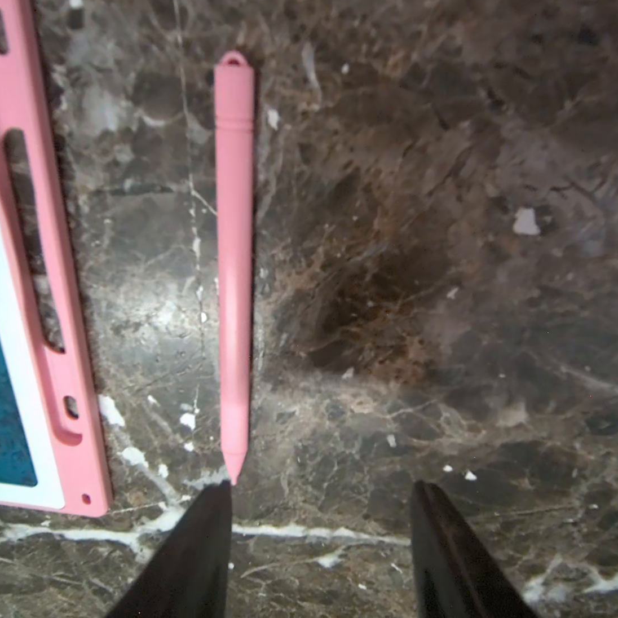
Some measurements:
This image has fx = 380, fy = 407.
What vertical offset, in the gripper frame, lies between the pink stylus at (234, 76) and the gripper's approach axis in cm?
8.9 up

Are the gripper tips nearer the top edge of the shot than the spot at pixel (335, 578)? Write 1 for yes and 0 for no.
1

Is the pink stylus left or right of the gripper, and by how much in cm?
2.0 left

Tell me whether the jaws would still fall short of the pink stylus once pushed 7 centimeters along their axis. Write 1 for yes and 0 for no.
0

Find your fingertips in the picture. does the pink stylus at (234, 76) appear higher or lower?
higher

